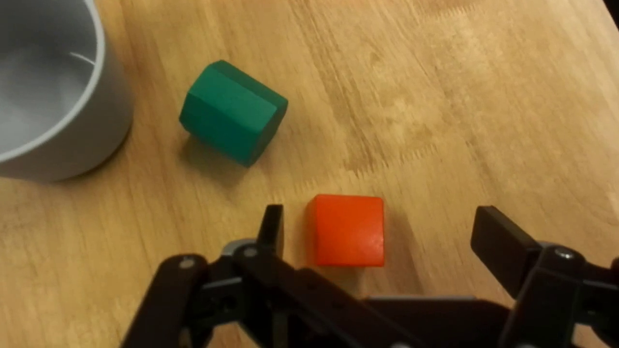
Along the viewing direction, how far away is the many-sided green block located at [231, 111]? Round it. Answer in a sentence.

The photo places the many-sided green block located at [231, 111] at a depth of 16 centimeters.

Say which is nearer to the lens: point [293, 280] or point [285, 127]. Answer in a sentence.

Of point [285, 127] and point [293, 280], the one nearer the lens is point [293, 280].

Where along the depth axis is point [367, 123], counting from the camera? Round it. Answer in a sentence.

The camera is separated from point [367, 123] by 21 centimeters.

